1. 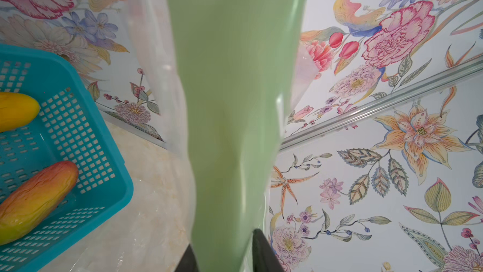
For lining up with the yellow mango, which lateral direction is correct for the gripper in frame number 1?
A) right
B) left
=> B
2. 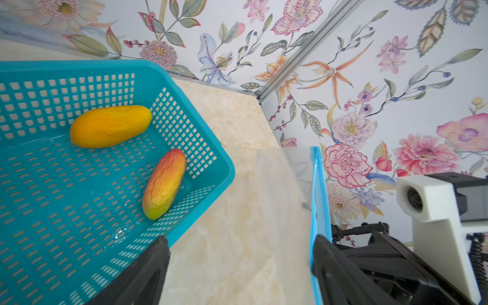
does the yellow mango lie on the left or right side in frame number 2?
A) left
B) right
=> A
